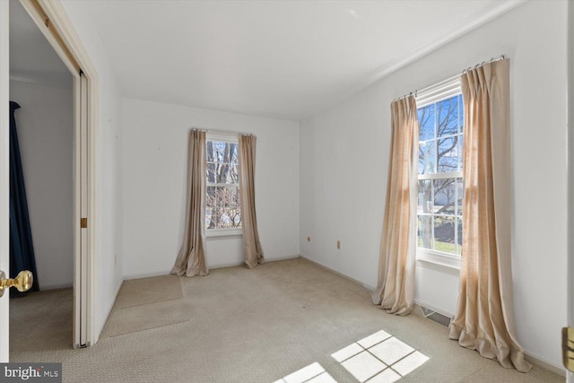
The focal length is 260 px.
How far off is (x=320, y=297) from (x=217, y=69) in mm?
2844

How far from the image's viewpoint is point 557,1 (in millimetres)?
1739

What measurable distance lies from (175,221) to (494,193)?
390 cm

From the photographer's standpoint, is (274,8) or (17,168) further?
(17,168)

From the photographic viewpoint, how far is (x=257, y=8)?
199 cm

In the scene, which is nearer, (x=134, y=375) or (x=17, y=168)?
(x=134, y=375)

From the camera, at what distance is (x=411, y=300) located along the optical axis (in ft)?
8.67

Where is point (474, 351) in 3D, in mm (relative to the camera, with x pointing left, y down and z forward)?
(-1423, 1209, 2006)

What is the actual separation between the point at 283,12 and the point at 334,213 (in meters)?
2.73

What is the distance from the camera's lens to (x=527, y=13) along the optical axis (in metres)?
1.88

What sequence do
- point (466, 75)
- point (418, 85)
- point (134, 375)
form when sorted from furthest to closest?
point (418, 85) → point (466, 75) → point (134, 375)

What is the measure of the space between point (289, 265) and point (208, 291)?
1558mm

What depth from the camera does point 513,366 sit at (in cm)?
181

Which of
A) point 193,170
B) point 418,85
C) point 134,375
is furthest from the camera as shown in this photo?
point 193,170

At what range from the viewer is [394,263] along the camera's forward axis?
2811 mm

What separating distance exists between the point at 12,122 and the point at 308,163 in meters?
3.99

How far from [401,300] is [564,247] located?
1364 millimetres

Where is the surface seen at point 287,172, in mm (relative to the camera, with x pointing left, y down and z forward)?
(-8, -351, 4930)

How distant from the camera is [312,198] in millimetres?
4594

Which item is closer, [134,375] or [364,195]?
[134,375]

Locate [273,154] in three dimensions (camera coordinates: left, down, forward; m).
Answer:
(0.25, -0.67, 4.80)

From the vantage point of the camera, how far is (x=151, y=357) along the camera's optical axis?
1962 mm

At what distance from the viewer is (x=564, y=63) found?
173 cm
